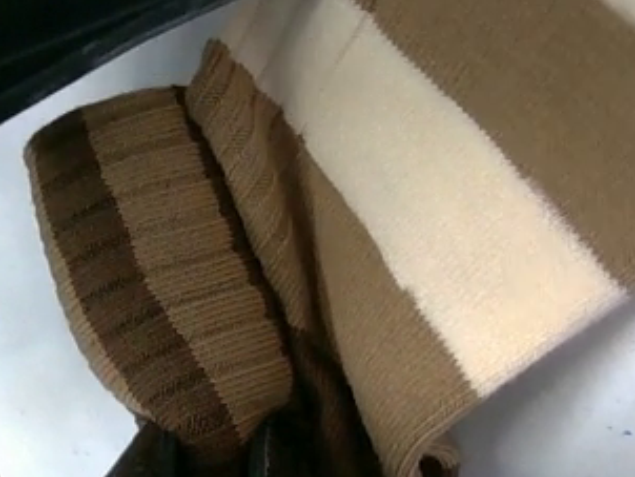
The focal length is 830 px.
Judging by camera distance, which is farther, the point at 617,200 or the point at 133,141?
the point at 133,141

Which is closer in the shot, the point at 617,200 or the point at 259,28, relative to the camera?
the point at 617,200

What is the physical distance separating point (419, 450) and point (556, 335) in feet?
0.086

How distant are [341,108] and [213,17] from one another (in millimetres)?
41

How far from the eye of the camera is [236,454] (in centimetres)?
11.6

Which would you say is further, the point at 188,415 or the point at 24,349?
the point at 24,349

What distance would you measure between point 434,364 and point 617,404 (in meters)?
0.023

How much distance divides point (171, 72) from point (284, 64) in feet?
0.138

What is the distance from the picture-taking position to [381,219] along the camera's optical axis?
11.8cm

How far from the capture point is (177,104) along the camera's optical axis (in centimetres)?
13.8

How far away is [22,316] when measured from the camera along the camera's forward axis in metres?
0.250

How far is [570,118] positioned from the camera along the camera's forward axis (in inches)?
3.84

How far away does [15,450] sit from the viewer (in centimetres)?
28.6

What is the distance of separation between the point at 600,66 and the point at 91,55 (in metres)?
0.060

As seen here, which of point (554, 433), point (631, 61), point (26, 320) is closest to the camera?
point (631, 61)

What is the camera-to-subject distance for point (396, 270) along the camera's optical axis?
0.116m

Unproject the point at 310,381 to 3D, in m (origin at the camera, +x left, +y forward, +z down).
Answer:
(0.001, 0.129, 0.023)

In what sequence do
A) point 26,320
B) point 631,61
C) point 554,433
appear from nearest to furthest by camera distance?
point 631,61, point 554,433, point 26,320

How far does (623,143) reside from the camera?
0.308 feet

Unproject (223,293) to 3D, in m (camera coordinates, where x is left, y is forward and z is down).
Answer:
(0.015, 0.128, 0.009)

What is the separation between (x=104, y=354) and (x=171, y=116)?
1.59 inches

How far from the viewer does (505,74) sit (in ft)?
0.337

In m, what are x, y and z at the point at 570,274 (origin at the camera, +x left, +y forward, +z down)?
(-0.029, 0.099, 0.004)
